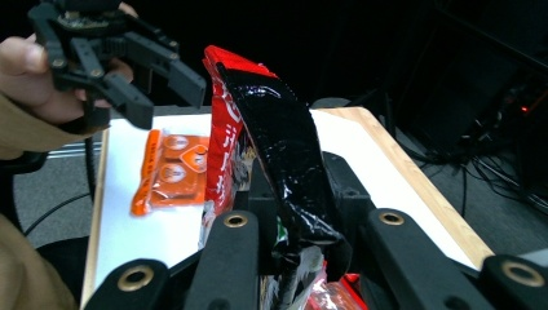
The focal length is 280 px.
Query: Measure pixel (384, 114) to the packet @ (272, 129), straight line. Tell me briefly.
Result: I get 64.2 in.
Query: Estimate the depth separation of pixel (428, 189) relative to pixel (100, 39). Tell me briefly.
Result: That's about 11.9 in.
Query: So how far away from us is the packet @ (272, 129) in this picture? Tell me briefly.
Result: Close to 3.6 in.
Query: I want to know how far pixel (105, 230) is from pixel (428, 189). Tell me briefly.
Result: roughly 21.4 in
